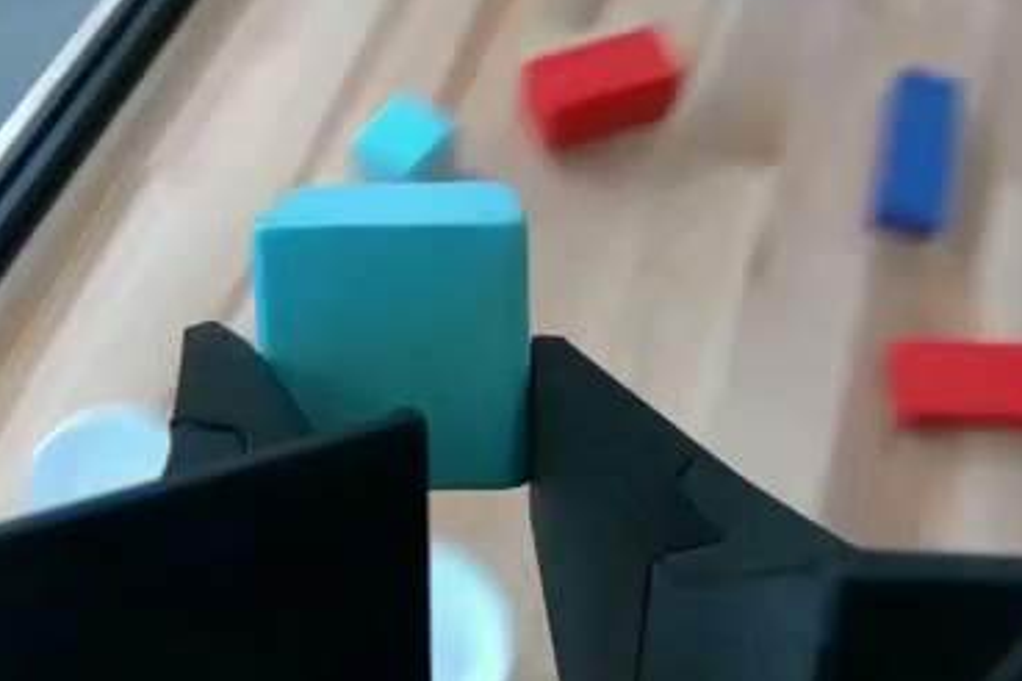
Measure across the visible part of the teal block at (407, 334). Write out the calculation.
Actual size ~ 2.9 cm
Edge pixels: (258, 334), (527, 334)
Size in pixels = 527 - 258 = 269 px
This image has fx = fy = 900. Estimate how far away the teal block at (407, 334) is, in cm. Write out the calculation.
Distance from the camera = focal length * actual size / size in pixels = 900 * 2.9 / 269 = 9.7 cm
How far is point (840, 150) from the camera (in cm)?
37.7
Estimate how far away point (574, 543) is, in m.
0.086
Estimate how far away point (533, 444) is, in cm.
10.0
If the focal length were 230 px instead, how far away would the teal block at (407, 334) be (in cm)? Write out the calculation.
Distance from the camera = focal length * actual size / size in pixels = 230 * 2.9 / 269 = 2.5 cm
